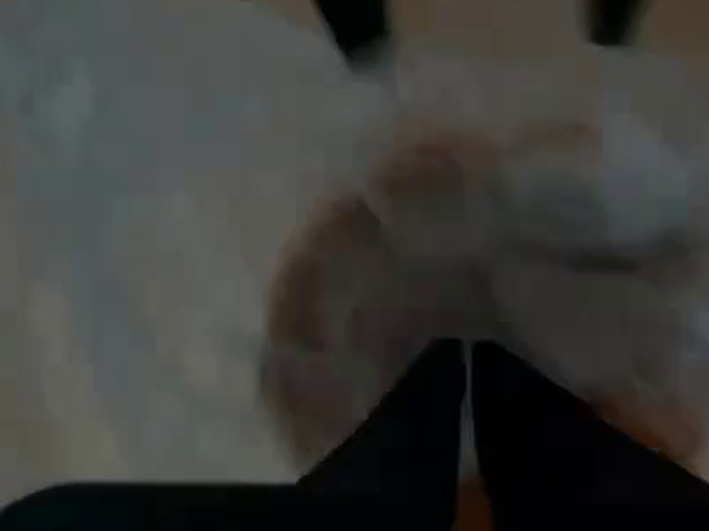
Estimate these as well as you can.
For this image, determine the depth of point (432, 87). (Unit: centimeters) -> Roughly 18.7 cm from the viewpoint.
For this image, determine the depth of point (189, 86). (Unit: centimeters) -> Roughly 19.5 cm from the viewpoint.
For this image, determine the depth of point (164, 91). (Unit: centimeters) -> Roughly 19.5 cm from the viewpoint.
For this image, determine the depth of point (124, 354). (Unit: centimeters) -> Roughly 21.5 cm from the viewpoint.
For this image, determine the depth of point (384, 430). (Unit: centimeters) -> Roughly 6.7 cm from the viewpoint.
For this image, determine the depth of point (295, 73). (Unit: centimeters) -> Roughly 19.1 cm from the viewpoint.
